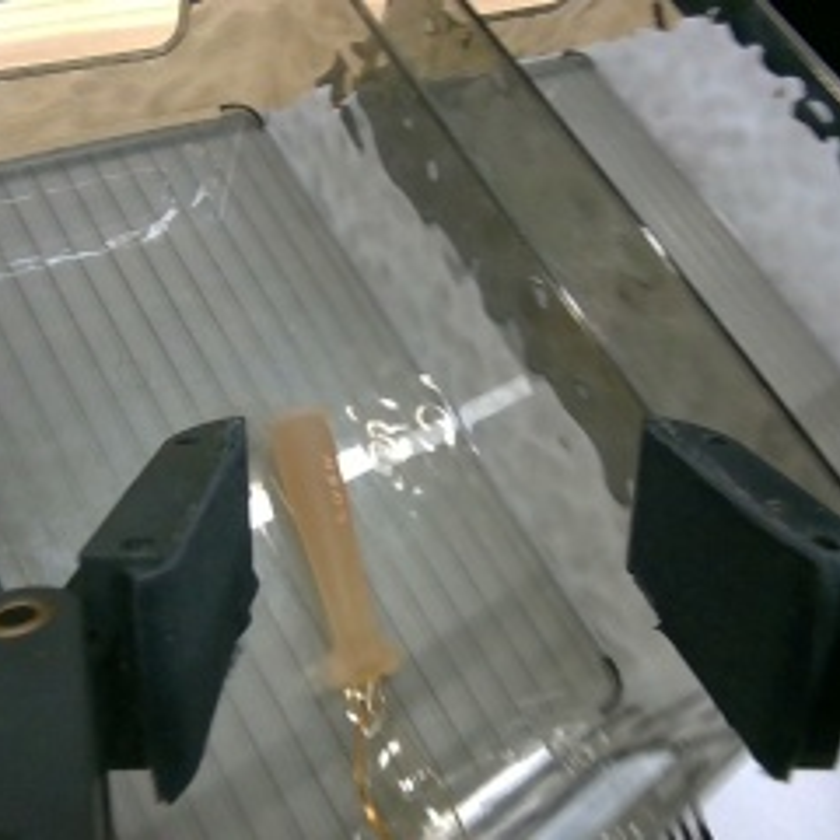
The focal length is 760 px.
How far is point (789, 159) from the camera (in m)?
0.329
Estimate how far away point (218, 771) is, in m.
0.193
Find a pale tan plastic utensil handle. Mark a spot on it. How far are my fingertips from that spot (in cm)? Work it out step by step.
Where the fingertips would meet: at (445, 471), depth ≈ 11.4 cm
Pale tan plastic utensil handle: at (362, 656), depth ≈ 21.4 cm
Ahead = object depth - fingertip depth = 21.4 - 11.4 = 10.0 cm
Right of the fingertips ≈ -1.5 cm
Down from the fingertips ≈ 5.9 cm
Distance = √(ahead² + right² + down²) = √(10.0² + (-1.5)² + 5.9²) = 11.7 cm
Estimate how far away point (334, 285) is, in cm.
27.1
